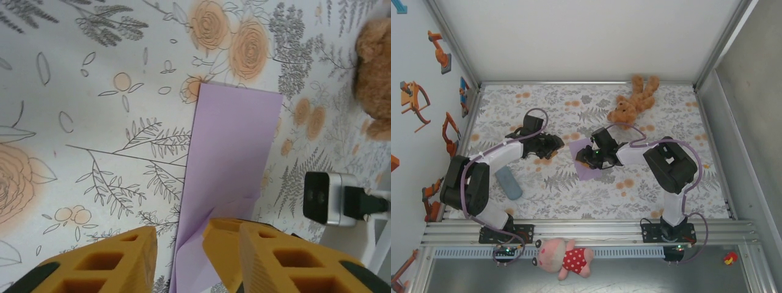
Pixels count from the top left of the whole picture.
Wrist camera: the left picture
**Question:** Is the gripper going to be short of the folded paper at x=235, y=140 even after moving 5.9 cm in the direction it points?
**Answer:** yes

